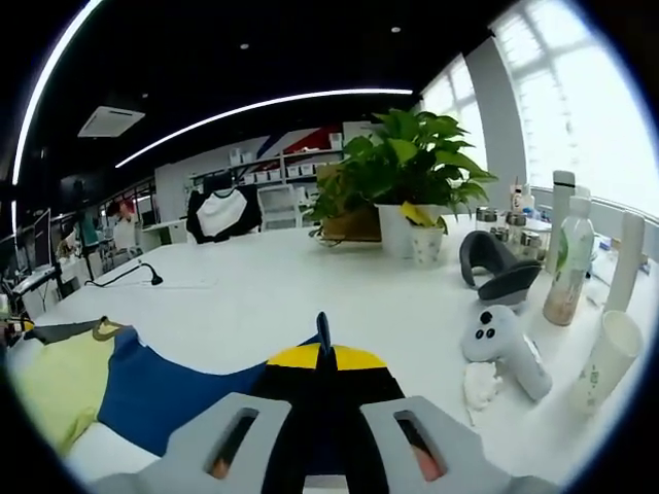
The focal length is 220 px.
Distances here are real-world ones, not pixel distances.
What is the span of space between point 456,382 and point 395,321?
0.126m

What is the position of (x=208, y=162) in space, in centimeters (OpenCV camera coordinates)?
(-317.5, -227.6, 491.8)

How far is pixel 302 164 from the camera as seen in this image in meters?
4.779

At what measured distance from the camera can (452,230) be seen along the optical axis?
0.712 metres

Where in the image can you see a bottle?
(565,262)

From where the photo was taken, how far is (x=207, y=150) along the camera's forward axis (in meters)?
4.836

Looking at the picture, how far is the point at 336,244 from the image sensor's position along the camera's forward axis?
66.3 centimetres

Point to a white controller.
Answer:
[505,346]

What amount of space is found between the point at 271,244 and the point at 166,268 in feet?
1.308

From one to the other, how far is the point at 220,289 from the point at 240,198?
78.8cm

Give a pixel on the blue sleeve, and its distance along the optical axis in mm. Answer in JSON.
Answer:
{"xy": [175, 386], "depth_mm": 159}

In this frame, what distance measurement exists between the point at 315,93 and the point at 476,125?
2.521 metres

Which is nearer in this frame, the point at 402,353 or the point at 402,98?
the point at 402,353

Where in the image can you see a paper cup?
(608, 360)

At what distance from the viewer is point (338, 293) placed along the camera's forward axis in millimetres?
366

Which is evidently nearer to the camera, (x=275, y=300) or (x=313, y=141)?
(x=275, y=300)

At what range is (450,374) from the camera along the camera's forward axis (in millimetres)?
162

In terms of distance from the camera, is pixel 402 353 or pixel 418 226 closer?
pixel 402 353

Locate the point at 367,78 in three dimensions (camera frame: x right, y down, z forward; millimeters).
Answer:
(686, -2844, 2826)

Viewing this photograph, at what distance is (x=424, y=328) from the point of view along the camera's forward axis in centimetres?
24.1

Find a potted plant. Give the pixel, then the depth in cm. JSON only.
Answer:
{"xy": [413, 166], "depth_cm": 39.3}

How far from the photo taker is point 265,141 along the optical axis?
4921 millimetres
